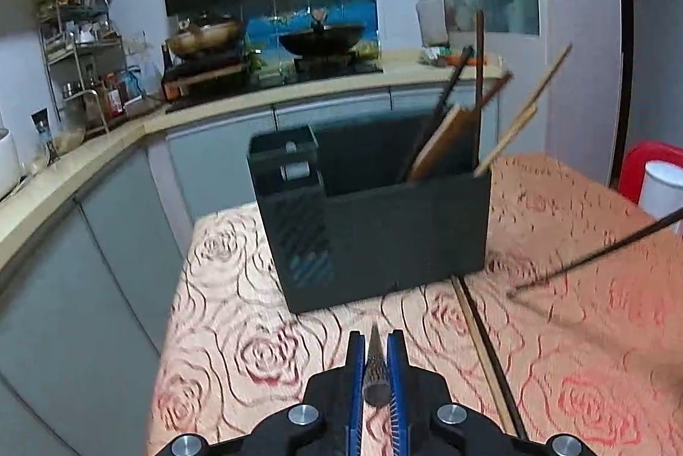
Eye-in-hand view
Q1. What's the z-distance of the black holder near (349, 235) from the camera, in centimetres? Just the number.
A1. 31.8

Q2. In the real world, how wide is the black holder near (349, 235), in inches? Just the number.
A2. 8.0

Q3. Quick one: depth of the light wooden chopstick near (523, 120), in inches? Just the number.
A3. 11.1

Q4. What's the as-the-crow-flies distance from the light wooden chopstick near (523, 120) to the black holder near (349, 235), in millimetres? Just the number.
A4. 180

